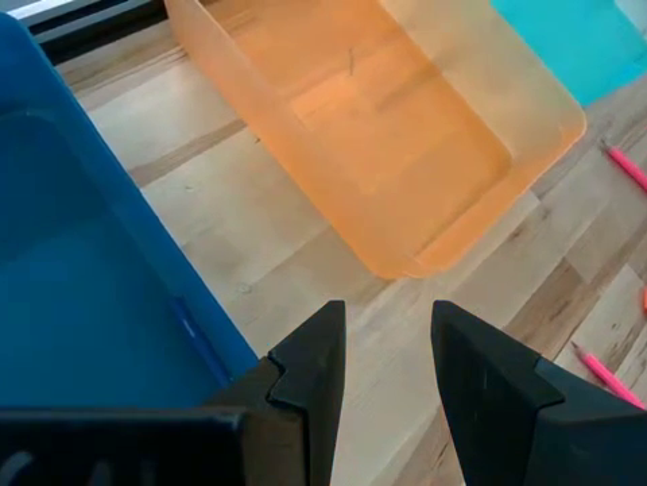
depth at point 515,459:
6cm
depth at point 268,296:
27cm
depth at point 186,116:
30cm
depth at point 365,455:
26cm
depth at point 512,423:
6cm
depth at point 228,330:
21cm
